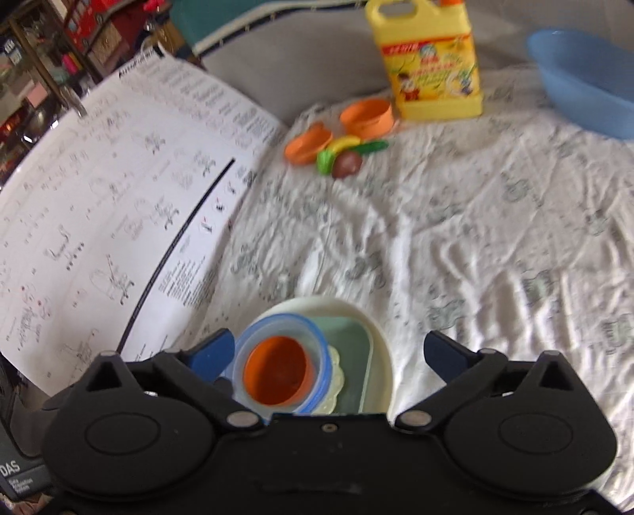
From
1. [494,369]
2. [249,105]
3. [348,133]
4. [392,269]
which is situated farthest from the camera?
[249,105]

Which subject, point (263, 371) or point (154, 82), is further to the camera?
point (154, 82)

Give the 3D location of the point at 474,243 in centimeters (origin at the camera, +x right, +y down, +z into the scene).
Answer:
(15.5, -2.0, 28.6)

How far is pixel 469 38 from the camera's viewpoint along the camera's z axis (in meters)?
0.298

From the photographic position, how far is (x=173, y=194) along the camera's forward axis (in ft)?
1.589

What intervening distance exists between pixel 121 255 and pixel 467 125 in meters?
0.601

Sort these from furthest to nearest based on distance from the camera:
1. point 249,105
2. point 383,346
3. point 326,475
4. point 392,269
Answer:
point 249,105 → point 392,269 → point 383,346 → point 326,475

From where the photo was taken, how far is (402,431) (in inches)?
2.09

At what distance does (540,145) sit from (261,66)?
623mm

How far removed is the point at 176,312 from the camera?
0.428 meters

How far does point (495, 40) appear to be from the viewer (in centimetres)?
37.6

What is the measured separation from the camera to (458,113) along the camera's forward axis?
0.402 metres

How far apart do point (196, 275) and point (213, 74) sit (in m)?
0.558

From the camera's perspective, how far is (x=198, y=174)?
522 mm

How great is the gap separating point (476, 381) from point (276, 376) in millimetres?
216

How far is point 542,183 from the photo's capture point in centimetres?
28.8

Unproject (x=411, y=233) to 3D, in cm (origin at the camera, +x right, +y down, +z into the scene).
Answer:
(9.4, -3.3, 32.5)

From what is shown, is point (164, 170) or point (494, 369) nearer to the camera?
point (494, 369)

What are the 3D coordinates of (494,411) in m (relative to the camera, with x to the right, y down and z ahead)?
(0.037, 0.033, 0.052)

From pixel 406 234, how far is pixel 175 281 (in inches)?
14.40

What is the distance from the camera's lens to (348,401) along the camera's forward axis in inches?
9.19

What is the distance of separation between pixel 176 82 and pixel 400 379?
779 millimetres

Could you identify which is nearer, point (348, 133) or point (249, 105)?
point (348, 133)
